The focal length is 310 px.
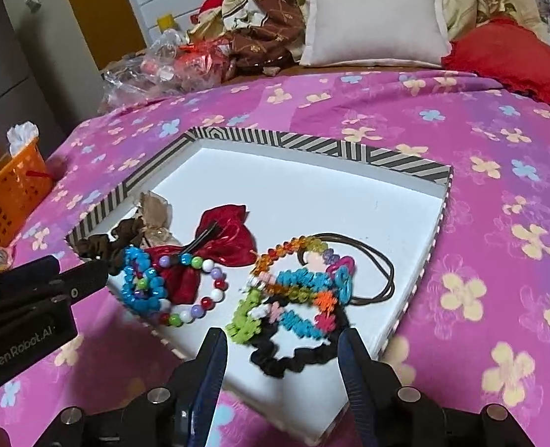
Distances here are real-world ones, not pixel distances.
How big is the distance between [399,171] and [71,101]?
70.77 inches

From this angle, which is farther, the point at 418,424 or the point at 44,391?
the point at 44,391

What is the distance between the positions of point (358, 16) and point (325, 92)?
0.432 meters

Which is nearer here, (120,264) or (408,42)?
(120,264)

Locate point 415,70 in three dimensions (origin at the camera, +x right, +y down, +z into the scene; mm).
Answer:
(339, -389, 630)

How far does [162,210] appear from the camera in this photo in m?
0.301

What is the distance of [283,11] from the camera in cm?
73.8

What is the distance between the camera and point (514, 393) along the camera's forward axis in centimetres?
11.8

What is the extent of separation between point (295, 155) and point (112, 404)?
28.9 cm

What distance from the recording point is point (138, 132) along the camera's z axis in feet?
1.894

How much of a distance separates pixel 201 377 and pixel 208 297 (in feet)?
0.449

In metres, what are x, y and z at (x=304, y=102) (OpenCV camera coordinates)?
(0.045, -0.192, 0.456)

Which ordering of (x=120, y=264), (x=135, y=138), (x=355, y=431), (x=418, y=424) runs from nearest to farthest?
(x=418, y=424), (x=355, y=431), (x=120, y=264), (x=135, y=138)

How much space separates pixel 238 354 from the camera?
18.5 cm

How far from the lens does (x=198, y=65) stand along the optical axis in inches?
30.79

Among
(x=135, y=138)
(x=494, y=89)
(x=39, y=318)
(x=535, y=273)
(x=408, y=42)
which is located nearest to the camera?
(x=39, y=318)

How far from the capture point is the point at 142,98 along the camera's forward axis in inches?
30.45

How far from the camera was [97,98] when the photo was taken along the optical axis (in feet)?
4.294

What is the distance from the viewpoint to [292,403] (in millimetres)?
153

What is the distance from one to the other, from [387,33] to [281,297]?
754 mm

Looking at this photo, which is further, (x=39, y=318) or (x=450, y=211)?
(x=450, y=211)

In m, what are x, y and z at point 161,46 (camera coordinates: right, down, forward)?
(-0.369, -0.596, 0.841)

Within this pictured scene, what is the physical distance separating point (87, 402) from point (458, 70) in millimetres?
824
